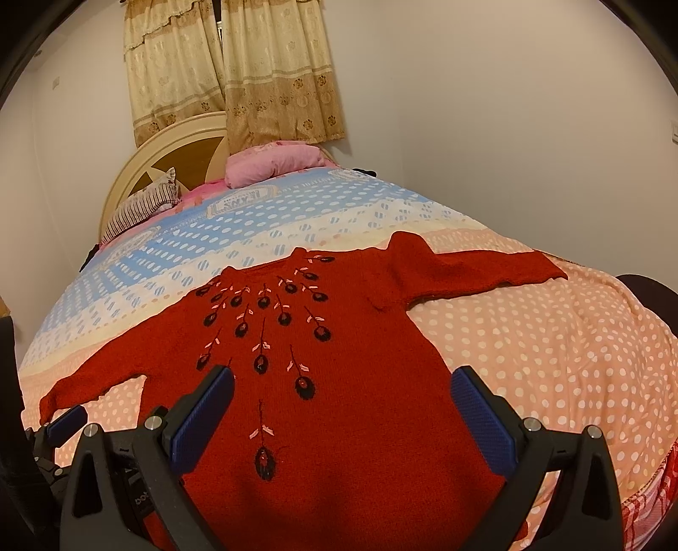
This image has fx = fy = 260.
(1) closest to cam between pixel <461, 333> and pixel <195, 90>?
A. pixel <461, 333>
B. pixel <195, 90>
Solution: A. pixel <461, 333>
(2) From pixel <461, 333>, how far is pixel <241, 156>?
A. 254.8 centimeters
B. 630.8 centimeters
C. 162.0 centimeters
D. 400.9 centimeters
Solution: C. 162.0 centimeters
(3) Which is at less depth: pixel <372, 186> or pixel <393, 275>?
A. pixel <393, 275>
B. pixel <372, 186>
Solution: A. pixel <393, 275>
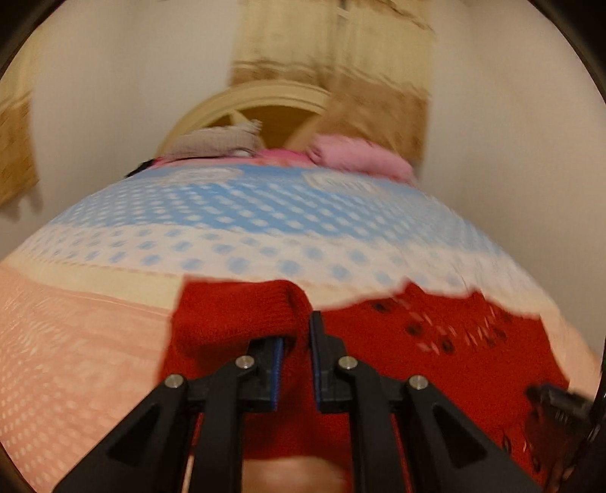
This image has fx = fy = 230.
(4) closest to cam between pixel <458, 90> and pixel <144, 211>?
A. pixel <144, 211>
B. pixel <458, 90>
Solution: A. pixel <144, 211>
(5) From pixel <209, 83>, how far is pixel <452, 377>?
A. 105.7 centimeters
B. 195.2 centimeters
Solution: B. 195.2 centimeters
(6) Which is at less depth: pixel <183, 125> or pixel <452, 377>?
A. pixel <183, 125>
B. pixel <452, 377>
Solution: B. pixel <452, 377>
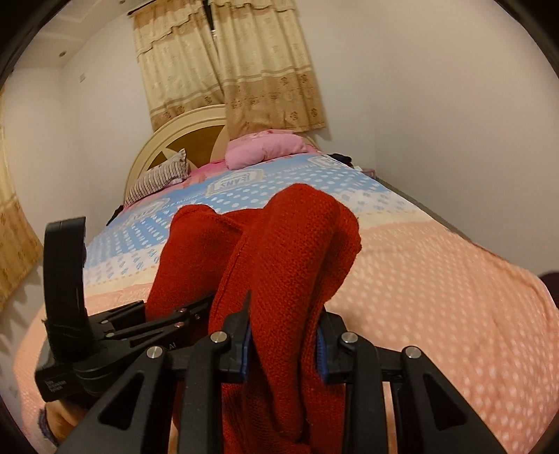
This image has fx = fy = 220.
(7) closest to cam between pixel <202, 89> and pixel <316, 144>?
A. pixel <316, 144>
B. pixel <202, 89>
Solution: B. pixel <202, 89>
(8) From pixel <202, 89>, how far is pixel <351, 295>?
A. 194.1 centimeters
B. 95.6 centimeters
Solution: A. 194.1 centimeters
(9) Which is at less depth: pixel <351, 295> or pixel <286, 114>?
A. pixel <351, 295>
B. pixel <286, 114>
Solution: A. pixel <351, 295>
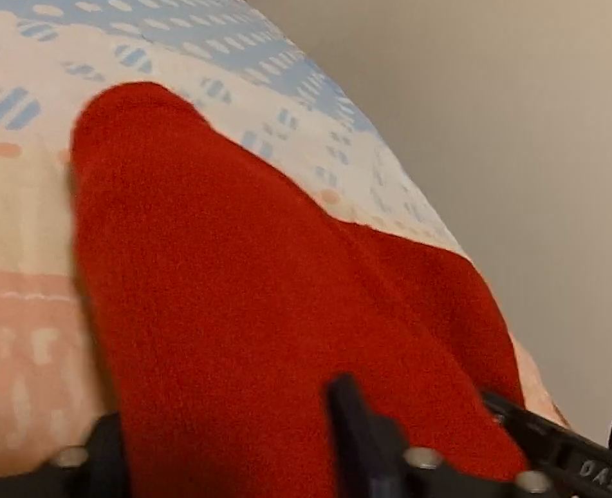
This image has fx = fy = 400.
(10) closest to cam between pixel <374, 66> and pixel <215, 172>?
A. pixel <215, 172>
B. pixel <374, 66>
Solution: A. pixel <215, 172>
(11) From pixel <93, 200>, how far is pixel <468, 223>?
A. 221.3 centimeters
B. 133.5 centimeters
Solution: B. 133.5 centimeters
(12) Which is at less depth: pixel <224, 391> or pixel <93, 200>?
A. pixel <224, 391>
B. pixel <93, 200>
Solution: A. pixel <224, 391>
